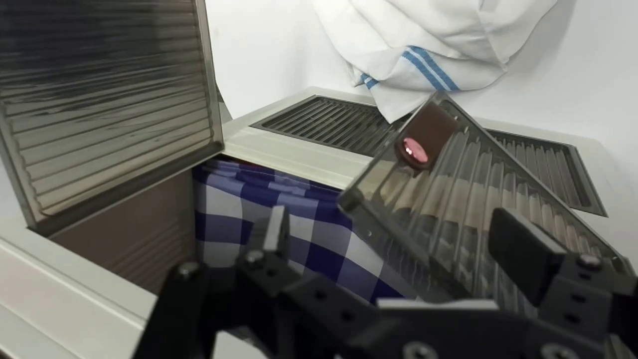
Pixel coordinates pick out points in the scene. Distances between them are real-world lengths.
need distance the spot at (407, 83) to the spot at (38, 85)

42.2 cm

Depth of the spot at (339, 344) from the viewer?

7.9 cm

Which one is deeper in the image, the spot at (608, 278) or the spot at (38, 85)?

the spot at (38, 85)

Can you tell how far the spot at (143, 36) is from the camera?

31.8 cm

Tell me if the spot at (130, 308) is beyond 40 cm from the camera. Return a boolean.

false

